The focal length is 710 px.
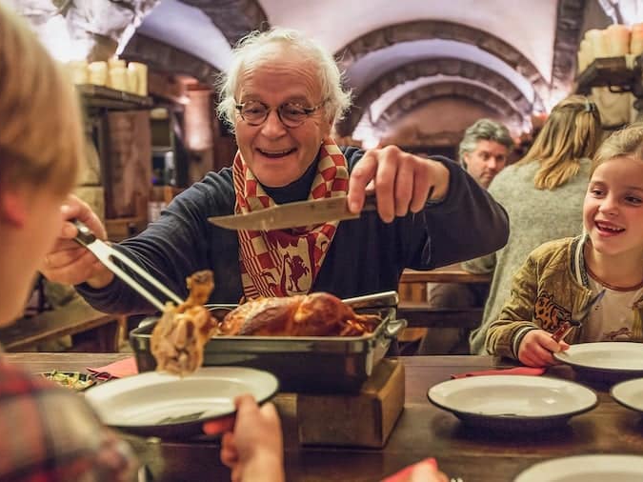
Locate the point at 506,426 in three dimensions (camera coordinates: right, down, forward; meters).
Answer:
(0.31, 0.31, 1.18)

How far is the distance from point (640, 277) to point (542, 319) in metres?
0.34

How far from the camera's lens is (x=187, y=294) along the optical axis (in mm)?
2204

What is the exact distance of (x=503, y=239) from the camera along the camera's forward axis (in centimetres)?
189

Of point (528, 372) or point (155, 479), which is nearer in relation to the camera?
point (155, 479)

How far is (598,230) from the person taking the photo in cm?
207

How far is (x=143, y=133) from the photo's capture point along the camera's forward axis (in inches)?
293

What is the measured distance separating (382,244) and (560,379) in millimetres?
848

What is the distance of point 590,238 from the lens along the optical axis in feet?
7.18

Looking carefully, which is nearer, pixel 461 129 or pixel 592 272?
pixel 592 272

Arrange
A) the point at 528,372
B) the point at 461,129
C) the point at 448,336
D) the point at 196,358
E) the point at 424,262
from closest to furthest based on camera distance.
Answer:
the point at 196,358 → the point at 528,372 → the point at 424,262 → the point at 448,336 → the point at 461,129

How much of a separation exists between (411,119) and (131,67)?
11718 mm

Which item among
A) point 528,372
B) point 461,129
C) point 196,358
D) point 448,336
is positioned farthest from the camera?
point 461,129

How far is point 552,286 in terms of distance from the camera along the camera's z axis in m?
2.14

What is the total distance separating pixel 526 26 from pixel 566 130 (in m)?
6.22

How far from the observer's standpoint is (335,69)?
2.18 metres

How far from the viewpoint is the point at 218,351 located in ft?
3.69

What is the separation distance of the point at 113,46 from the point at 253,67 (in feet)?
13.4

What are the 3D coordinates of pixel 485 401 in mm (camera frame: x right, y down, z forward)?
(311, 304, 1339)

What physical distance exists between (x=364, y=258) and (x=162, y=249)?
60cm

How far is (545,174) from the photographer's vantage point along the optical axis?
3301mm

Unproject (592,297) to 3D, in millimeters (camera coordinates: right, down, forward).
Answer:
(817, 171, 2125)

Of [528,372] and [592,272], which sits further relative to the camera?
[592,272]
